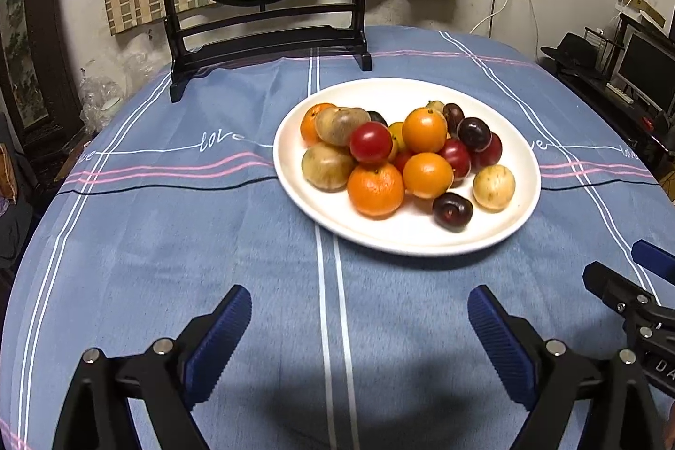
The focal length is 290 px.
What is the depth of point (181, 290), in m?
0.182
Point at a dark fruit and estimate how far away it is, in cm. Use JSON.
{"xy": [453, 211], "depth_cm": 20.9}
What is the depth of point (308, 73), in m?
0.438
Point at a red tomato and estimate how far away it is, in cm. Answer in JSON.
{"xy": [372, 138], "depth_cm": 19.9}
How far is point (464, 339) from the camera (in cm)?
16.8
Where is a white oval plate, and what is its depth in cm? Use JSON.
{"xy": [409, 232], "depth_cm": 22.1}
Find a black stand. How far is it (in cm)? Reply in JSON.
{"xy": [349, 41], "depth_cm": 47.0}
